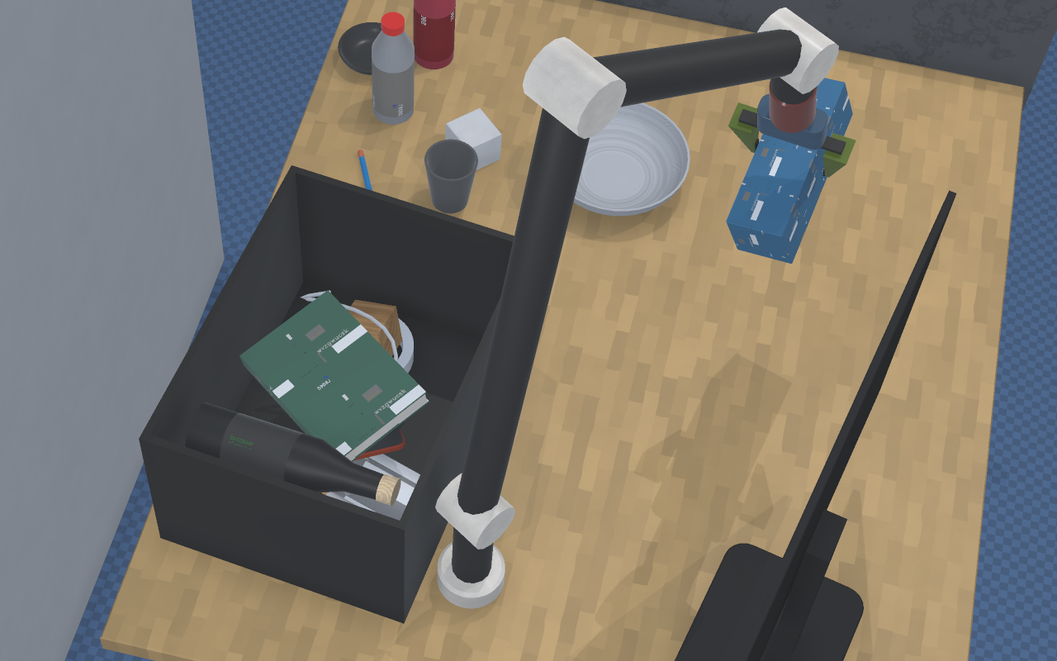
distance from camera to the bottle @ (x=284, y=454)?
2.01 meters
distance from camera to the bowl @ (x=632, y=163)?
2.52 meters
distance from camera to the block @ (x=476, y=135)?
2.47 meters
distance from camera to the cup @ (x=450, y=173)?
2.47 meters
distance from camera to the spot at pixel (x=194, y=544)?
2.15 meters
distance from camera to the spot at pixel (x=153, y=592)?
2.13 meters
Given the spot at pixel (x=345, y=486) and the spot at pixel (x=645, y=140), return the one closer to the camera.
The spot at pixel (x=345, y=486)
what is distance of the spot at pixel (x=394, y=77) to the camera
2.46 meters
